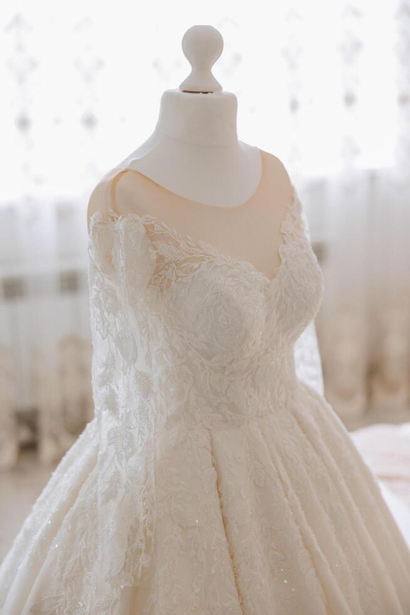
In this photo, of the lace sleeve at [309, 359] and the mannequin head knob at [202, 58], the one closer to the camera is the mannequin head knob.
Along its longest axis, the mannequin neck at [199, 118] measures 0.12 meters.
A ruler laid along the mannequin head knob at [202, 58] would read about 0.10 meters.
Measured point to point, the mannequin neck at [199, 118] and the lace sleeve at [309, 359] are 0.49 meters apart.
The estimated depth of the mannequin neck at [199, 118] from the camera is 1.57 meters.
